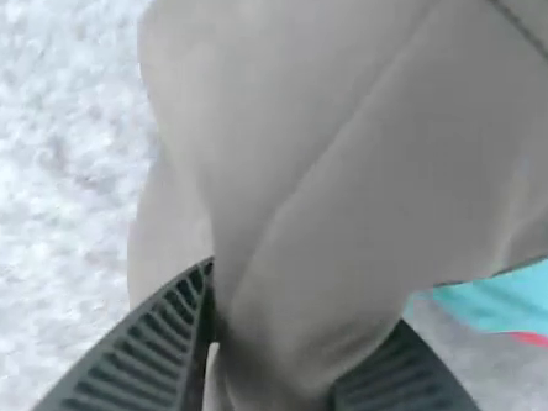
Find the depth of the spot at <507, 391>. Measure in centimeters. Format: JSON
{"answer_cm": 23.7}
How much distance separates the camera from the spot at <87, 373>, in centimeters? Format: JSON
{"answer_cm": 9.3}
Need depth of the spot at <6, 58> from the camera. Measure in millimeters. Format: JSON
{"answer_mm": 246}
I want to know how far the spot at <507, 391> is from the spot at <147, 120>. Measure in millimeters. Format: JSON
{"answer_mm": 194}
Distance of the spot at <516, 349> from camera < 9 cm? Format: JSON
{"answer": false}
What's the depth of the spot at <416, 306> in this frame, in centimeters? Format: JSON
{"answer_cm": 23.9}
